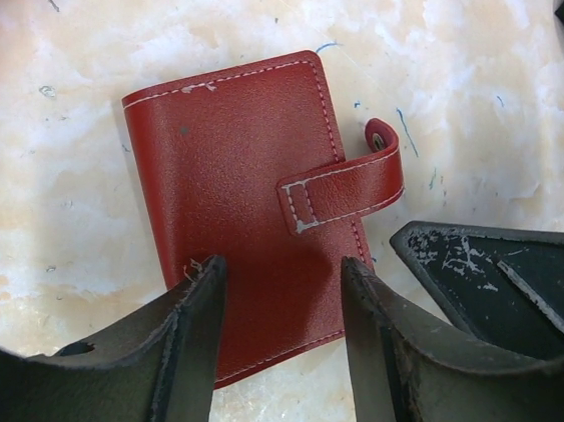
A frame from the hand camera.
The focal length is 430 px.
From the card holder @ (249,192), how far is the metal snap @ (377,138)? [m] 0.063 m
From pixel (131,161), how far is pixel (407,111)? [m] 0.127 m
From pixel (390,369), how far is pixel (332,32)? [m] 0.155 m
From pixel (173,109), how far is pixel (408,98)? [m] 0.117 m
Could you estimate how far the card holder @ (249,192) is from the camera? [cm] 15.0 cm
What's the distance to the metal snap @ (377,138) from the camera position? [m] 0.179 m
